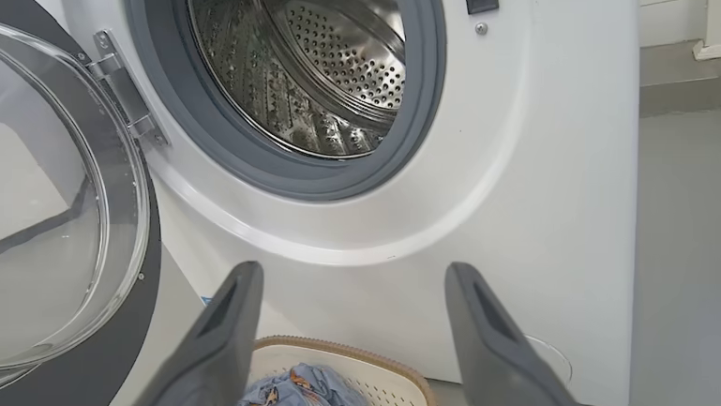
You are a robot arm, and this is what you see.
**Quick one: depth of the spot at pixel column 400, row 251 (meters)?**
Roughly 0.459 m.

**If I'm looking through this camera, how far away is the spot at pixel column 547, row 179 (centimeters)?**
Roughly 34.7 cm.

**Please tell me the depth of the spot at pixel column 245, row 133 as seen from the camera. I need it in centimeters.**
Roughly 51.9 cm.

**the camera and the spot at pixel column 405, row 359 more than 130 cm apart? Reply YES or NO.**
NO.

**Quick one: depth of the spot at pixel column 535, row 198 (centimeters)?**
Roughly 36.0 cm.

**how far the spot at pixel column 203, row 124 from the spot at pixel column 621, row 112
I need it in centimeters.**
Roughly 38.4 cm.

